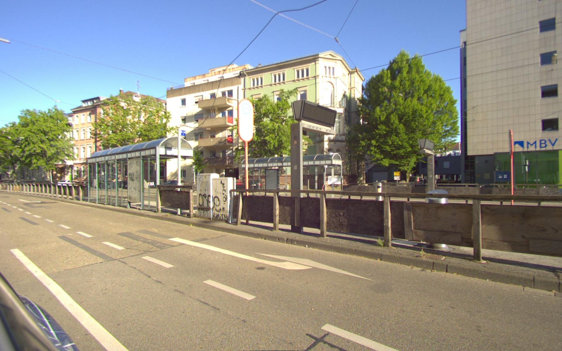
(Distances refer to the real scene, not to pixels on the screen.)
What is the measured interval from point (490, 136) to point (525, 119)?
330 centimetres

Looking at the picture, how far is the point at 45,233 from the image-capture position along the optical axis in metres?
8.09

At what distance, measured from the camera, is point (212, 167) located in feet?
141

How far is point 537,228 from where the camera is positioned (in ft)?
13.6

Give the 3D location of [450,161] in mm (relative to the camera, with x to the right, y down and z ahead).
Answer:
(37939, -2734, 63758)

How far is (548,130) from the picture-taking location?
29291 mm

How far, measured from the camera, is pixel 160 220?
33.4ft

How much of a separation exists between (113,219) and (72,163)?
62.6 m

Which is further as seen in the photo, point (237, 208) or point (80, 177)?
point (80, 177)

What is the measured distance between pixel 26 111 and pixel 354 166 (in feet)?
189

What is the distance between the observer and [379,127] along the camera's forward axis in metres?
29.0

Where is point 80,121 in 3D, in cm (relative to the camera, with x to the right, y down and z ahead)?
(-4036, -1052, 5994)

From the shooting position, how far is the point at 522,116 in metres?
30.6

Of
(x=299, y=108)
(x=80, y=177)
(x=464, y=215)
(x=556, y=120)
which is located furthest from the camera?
(x=80, y=177)

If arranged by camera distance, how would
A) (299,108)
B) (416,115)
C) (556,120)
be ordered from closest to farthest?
(299,108), (416,115), (556,120)

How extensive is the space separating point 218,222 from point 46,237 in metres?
4.43

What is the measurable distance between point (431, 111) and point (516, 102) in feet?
34.2

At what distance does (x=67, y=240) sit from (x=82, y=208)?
9194 millimetres

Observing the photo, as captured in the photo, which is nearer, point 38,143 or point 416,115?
point 416,115

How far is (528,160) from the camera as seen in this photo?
88.1 ft

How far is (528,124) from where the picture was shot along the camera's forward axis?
30.2 m

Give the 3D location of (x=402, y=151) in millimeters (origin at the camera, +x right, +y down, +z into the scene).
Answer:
(12559, -2182, 29096)
